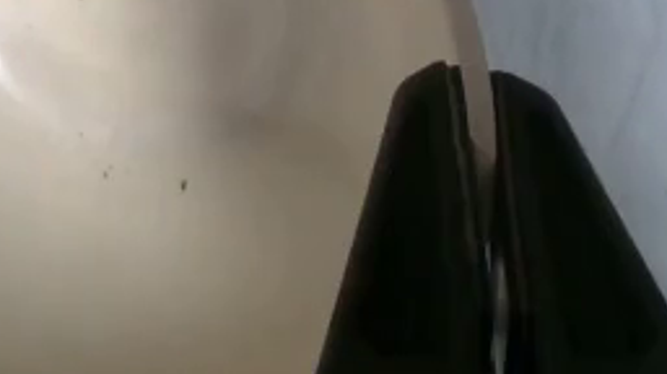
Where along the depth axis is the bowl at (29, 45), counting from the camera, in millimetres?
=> That's 197 mm.
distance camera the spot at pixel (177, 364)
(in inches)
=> Roughly 7.1 in from the viewpoint.
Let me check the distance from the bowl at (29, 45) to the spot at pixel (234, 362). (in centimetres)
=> They're about 8.6 cm apart.
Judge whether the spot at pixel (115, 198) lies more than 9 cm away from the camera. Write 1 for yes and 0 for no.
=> 1
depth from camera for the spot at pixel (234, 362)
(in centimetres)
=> I'd estimate 17.5 cm.
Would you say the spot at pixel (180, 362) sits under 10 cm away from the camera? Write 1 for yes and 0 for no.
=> 0
